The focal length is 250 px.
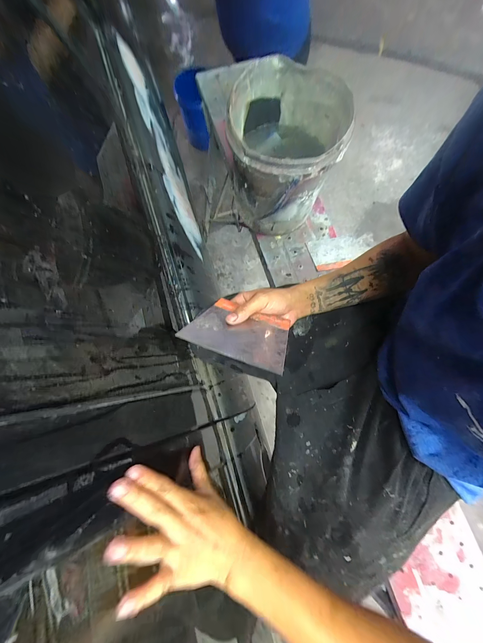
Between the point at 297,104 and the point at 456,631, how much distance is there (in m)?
1.366

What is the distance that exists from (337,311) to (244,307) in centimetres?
17.3

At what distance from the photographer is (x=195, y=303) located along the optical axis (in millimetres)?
554

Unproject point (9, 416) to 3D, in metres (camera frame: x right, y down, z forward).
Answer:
(-0.173, 0.071, 0.189)

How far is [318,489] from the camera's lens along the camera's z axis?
0.400 m

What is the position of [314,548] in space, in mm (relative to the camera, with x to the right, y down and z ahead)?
(106, 332, 372)

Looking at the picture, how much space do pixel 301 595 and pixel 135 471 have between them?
209mm

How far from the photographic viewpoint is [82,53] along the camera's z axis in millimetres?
512

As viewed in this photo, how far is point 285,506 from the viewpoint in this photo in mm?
415

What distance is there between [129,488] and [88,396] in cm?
9.7

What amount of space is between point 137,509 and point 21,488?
0.106 meters

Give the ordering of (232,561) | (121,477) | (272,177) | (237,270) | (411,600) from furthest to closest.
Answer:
(237,270)
(411,600)
(272,177)
(232,561)
(121,477)

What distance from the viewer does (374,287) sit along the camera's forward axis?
413mm

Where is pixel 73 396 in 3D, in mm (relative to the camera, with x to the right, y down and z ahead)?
(-160, 71, 242)

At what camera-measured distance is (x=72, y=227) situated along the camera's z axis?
31.3 centimetres

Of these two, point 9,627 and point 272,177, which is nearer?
point 9,627

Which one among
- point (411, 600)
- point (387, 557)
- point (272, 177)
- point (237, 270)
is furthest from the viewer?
point (237, 270)

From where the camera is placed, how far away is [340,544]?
14.01 inches

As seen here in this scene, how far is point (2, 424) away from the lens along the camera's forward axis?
0.601 feet

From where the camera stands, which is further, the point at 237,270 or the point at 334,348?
the point at 237,270

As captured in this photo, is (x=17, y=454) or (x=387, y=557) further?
(x=387, y=557)

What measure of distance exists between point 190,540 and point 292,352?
280mm

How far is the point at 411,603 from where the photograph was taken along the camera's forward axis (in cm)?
62.3
